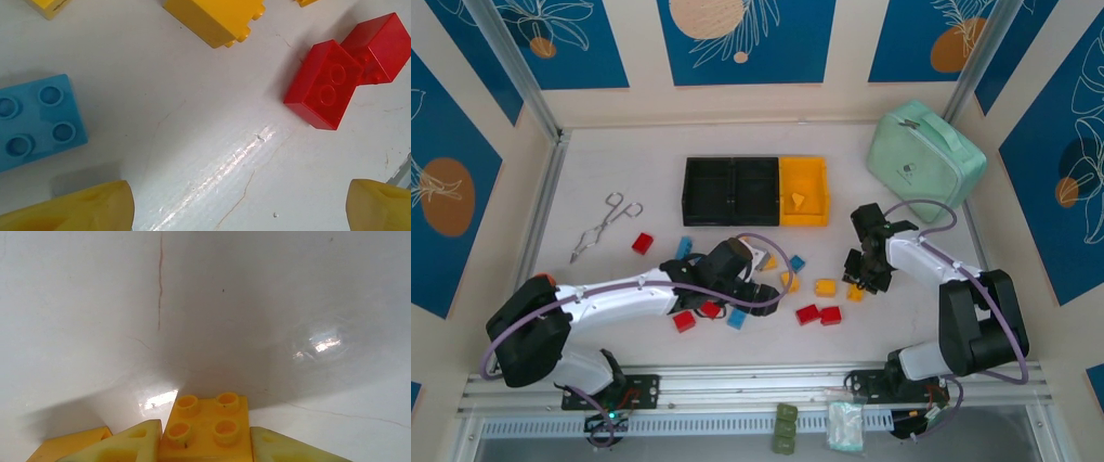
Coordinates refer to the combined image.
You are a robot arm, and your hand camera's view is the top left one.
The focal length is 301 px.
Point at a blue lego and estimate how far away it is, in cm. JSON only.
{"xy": [32, 123], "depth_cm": 12.0}
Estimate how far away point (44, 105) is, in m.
0.122
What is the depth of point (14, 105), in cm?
11.8
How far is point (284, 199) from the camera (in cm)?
19.1
